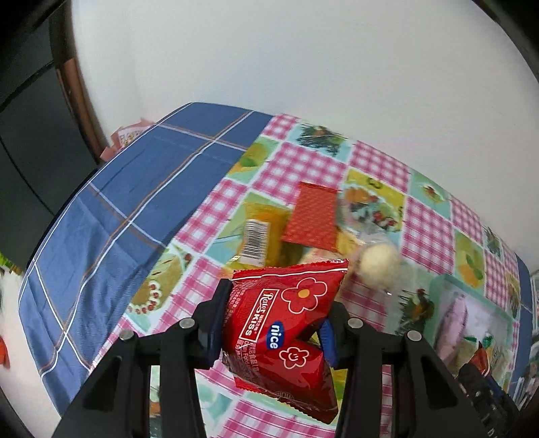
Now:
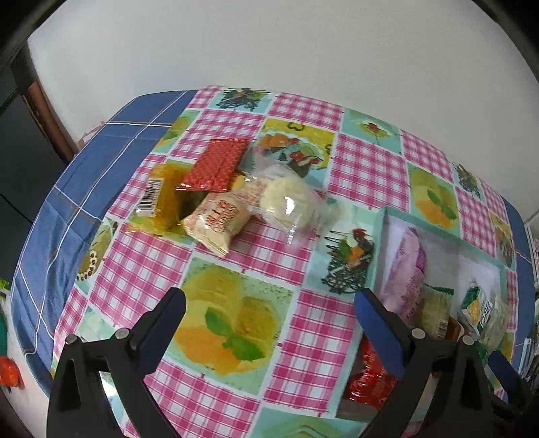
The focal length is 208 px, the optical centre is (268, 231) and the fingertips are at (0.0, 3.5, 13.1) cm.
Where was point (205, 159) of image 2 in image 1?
[305, 207]
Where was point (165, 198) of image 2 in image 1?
[274, 249]
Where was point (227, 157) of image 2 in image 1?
[327, 210]
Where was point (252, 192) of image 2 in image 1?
[354, 253]
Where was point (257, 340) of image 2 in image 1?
[343, 382]
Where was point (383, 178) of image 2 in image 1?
[437, 243]
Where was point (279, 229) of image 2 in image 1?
[367, 287]
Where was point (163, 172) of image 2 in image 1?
[266, 215]
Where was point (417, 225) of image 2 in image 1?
[460, 288]
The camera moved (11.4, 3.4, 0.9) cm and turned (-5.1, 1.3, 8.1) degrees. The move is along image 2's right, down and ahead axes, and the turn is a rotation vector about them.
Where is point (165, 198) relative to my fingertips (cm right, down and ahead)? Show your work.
In image 1: (274, 249)
Lens distortion: too large to triangulate
Estimated depth: about 20.4 cm
Right of the camera: about -11.3 cm
Down from the camera: about -3.6 cm
From the fingertips = (right, down, depth) - fingertips = (-11.3, -3.6, 20.4) - (0.0, 3.5, 13.1) = (-11.3, -7.1, 7.3) cm
Between the fingers? no
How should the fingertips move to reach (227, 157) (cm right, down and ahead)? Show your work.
In image 1: (327, 210)
Lens distortion: small
Without the rotation = (327, 210) rotated by (5.1, -1.3, -8.1) degrees = (318, 183)
Disparity in x = 318 - 227 = 91 px
Pixels from centre = 318 - 268 = 50 px
Depth = (focal length * move right - pixels from centre * move ahead) / disparity = (208 * 11.4 - 50 * 0.9) / 91 = (2371.2 - 45) / 91 = 2326.2 / 91 = 25.6 cm
Right of the camera: about -5.3 cm
Down from the camera: about -9.7 cm
From the fingertips = (right, down, depth) - fingertips = (-5.3, -9.7, 25.6) - (0.0, 3.5, 13.1) = (-5.3, -13.2, 12.5) cm
Between the fingers? no
